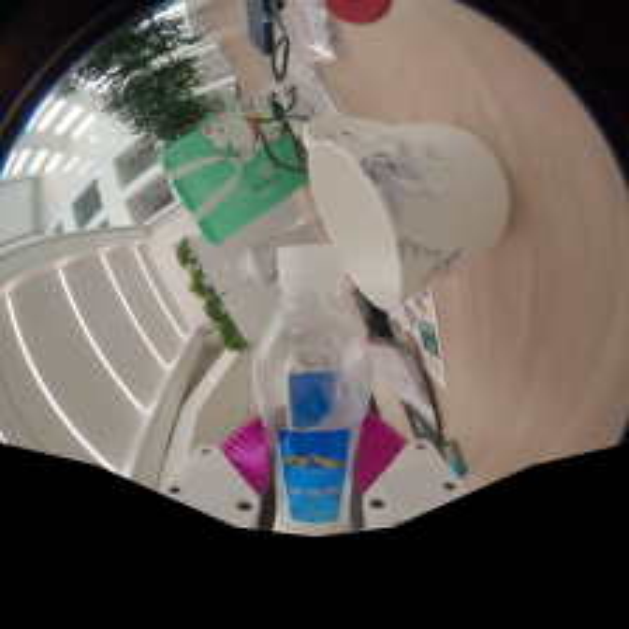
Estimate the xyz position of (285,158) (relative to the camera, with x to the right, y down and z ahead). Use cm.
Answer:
(-6.0, -29.8, 40.3)

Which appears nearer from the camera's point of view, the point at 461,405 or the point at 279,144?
the point at 461,405

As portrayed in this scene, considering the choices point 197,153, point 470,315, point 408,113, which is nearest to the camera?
point 408,113

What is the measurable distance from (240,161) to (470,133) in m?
0.413

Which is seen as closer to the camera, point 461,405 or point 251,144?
point 461,405

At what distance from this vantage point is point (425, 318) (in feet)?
0.923

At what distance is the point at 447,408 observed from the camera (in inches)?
12.31

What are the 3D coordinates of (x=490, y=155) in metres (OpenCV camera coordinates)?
(0.093, -0.084, 0.083)

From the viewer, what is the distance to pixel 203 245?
2.435 m

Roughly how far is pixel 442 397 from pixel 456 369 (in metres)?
0.098

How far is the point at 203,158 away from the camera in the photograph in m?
0.355

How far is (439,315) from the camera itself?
24.5cm

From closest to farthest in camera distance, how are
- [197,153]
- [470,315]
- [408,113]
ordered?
[408,113] → [470,315] → [197,153]

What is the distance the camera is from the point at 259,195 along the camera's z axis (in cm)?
43.7

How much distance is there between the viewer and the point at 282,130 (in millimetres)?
364

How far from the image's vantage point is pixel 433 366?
0.315 meters

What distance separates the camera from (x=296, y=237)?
463mm

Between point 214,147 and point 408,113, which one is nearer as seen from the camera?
point 408,113

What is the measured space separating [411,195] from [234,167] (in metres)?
0.426

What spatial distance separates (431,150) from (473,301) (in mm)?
142

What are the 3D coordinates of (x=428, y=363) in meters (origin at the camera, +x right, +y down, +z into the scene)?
(0.165, 0.074, 0.329)

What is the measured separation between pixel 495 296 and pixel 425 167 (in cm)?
12.1

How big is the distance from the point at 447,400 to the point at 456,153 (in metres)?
0.326
